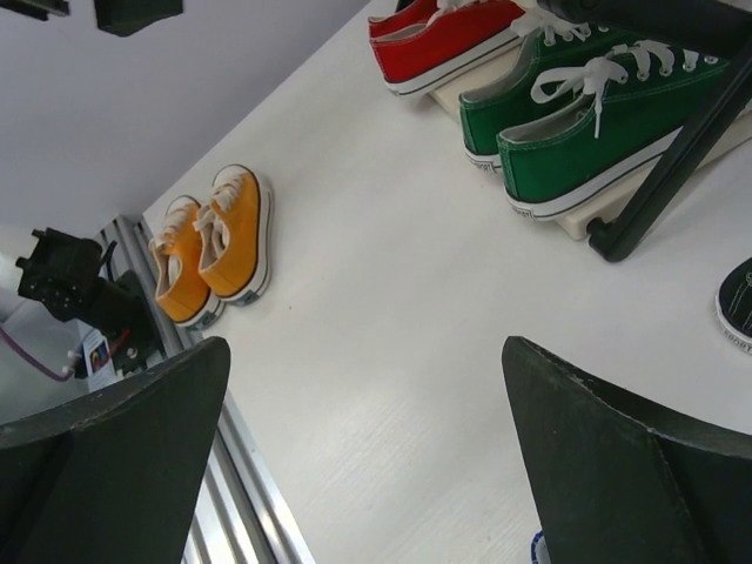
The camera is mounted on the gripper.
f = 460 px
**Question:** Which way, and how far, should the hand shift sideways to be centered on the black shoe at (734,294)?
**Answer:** Right by 21.8 cm.

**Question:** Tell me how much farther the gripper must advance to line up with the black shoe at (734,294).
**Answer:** 9.0 cm.

